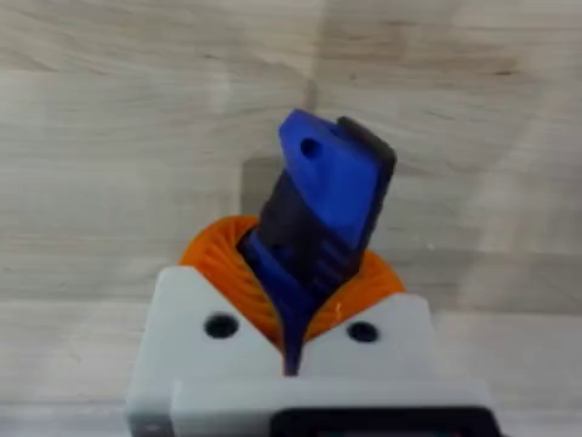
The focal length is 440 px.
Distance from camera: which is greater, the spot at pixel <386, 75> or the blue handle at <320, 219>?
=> The spot at pixel <386, 75>.
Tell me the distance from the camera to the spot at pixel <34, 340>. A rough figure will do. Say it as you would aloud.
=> Twenty-eight centimetres.
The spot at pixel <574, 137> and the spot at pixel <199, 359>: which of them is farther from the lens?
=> The spot at pixel <574, 137>.
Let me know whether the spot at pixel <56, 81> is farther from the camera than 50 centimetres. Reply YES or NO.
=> NO.
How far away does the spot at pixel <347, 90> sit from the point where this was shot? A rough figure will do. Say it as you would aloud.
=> Twenty-three centimetres.
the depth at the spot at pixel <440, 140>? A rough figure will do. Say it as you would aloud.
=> Twenty-four centimetres.
